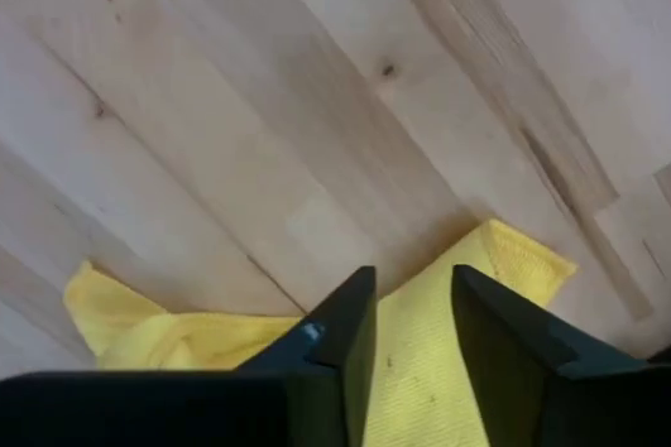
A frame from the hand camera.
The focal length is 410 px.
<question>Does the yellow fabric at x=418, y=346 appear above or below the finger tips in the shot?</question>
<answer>Below.</answer>
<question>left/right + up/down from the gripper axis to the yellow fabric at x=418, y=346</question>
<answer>0.3 cm right; 5.6 cm down.</answer>
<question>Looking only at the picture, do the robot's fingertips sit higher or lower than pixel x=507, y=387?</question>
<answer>Higher.</answer>
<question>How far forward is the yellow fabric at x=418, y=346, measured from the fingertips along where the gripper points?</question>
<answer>4.8 cm.</answer>
